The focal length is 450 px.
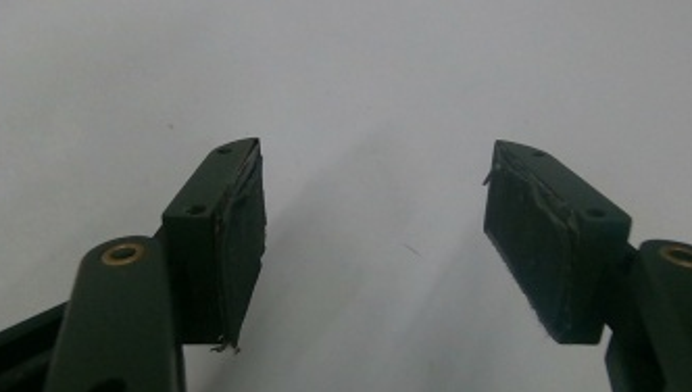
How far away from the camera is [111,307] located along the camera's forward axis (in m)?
0.061

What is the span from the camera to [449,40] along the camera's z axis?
0.167 meters

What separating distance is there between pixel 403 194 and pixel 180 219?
8.4 centimetres

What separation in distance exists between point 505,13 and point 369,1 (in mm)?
55

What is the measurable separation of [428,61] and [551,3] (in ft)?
0.215

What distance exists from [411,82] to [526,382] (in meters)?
0.102

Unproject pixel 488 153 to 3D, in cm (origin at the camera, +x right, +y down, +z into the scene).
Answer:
(4.9, -1.5, 15.4)

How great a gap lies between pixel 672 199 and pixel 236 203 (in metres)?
0.157

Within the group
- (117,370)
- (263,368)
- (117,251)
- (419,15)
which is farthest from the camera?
(419,15)

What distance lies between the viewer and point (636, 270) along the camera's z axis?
71 mm

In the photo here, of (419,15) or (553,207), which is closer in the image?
(553,207)

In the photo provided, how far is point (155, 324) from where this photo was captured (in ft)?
0.193

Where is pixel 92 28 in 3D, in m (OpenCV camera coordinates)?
(-0.082, -0.055, 0.145)

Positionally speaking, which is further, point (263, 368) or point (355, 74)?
point (355, 74)

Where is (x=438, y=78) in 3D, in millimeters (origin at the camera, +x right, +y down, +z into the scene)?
(33, -42, 161)

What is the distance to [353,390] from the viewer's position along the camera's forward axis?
0.404ft

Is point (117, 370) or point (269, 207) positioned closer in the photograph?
point (117, 370)

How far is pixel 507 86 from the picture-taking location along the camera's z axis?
0.165m

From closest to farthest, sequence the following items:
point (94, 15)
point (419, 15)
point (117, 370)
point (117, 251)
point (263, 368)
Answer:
point (117, 370)
point (117, 251)
point (263, 368)
point (94, 15)
point (419, 15)

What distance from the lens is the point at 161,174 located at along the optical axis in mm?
134

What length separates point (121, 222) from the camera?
0.127 meters

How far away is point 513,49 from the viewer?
17.1 cm

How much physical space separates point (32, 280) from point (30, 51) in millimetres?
72
